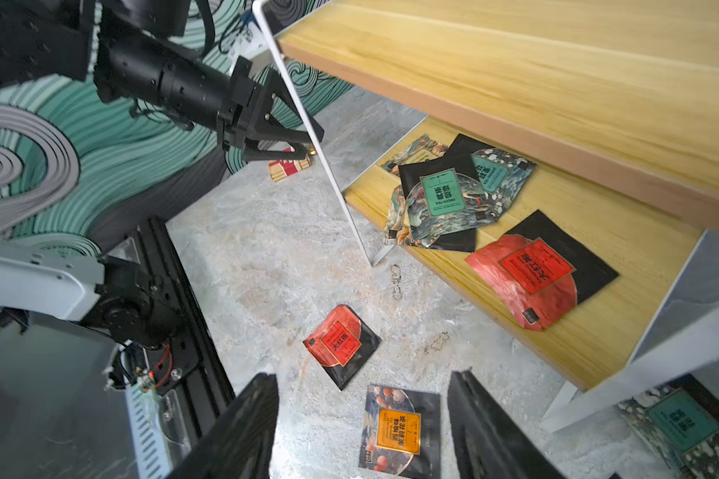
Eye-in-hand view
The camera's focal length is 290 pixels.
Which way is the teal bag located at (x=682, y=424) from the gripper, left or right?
right

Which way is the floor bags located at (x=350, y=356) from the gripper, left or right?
left

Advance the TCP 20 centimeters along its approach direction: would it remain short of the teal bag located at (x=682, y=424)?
no

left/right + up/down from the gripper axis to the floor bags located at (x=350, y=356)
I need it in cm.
1.1 centimeters to the left, then 24.6 centimeters down

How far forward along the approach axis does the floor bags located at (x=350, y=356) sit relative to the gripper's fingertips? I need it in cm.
roughly 21.8 centimeters

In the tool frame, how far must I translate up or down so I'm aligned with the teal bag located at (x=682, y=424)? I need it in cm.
20.8 centimeters down

